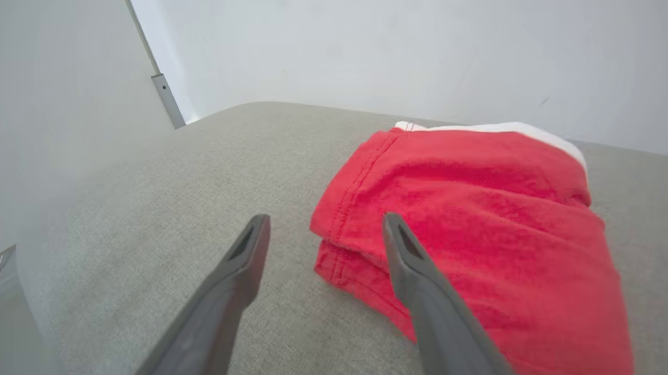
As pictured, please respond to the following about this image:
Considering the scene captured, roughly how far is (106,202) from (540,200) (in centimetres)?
45.6

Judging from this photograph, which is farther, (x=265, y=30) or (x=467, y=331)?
(x=265, y=30)

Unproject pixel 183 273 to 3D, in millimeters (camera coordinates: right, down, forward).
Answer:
(-126, 72, 230)

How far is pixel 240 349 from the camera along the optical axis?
170mm

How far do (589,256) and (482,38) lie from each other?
1.503 feet

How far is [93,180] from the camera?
42.5 cm

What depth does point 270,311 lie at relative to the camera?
186mm

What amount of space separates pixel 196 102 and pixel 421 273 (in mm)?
1256

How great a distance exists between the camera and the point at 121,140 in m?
1.015

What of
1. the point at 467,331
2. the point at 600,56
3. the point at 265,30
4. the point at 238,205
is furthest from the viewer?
the point at 265,30

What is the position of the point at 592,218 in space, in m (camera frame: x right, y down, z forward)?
(0.155, 0.019, 0.163)

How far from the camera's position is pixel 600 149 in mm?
288

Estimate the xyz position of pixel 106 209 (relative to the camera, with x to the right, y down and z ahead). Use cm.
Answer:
(-28.0, 2.7, 34.2)

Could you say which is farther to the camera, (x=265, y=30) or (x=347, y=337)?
(x=265, y=30)

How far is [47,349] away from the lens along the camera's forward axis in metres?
0.193

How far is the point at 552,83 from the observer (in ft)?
1.470

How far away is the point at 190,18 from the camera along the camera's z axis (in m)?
0.916

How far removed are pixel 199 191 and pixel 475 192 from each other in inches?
11.23

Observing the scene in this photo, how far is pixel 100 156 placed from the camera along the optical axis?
3.170ft

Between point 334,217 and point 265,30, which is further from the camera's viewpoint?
point 265,30

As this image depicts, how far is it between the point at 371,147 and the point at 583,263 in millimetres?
146

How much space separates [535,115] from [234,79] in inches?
32.36

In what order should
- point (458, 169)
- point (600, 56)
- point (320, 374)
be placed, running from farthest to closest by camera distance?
point (600, 56) → point (458, 169) → point (320, 374)
